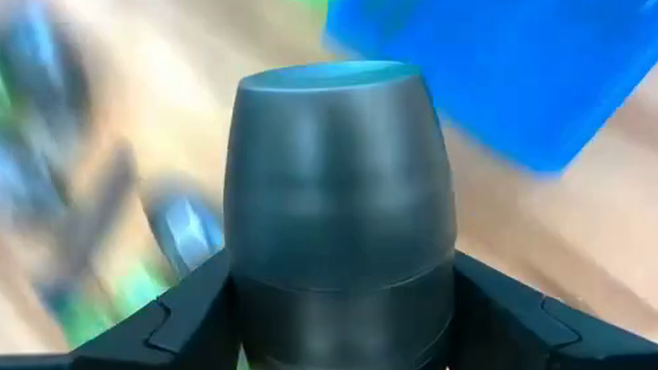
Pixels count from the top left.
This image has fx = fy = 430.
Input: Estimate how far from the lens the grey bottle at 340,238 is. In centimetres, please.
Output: roughly 7 centimetres
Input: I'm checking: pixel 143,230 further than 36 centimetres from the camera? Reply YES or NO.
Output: NO
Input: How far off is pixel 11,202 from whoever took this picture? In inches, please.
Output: roughly 12 inches
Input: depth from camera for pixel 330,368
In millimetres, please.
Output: roughly 74 millimetres
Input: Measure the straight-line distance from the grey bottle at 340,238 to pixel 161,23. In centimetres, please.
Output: roughly 27 centimetres
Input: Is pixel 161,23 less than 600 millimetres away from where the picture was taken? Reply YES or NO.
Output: YES
